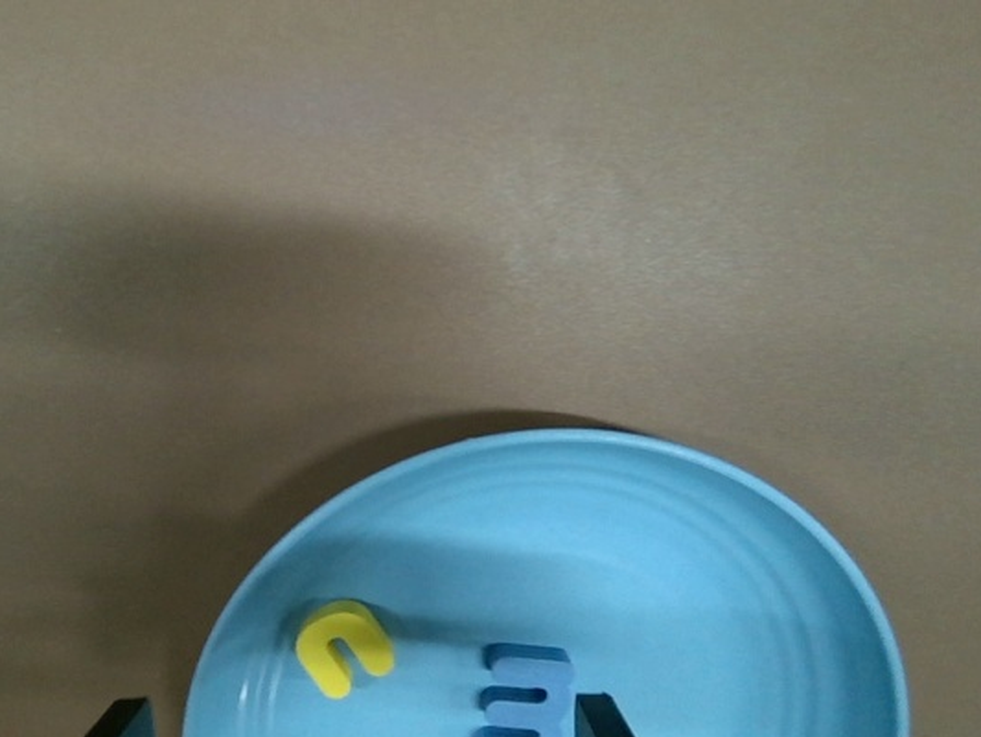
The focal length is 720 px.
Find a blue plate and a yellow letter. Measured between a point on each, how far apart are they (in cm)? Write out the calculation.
Blue plate: pixel (777, 553), depth ≈ 19.0 cm
Yellow letter: pixel (343, 647), depth ≈ 20.4 cm
Offset in the image plane ≈ 12.1 cm
Depth offset = 20.4 - 19.0 = 1.4 cm
Distance = sqrt(offset in the image plane^2 + depth offset^2) = sqrt(12.1^2 + 1.4^2) = 12.2 cm
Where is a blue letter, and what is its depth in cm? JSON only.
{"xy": [527, 702], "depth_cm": 20.5}
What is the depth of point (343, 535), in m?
0.188
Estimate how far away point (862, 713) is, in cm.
19.5
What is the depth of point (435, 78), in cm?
17.1
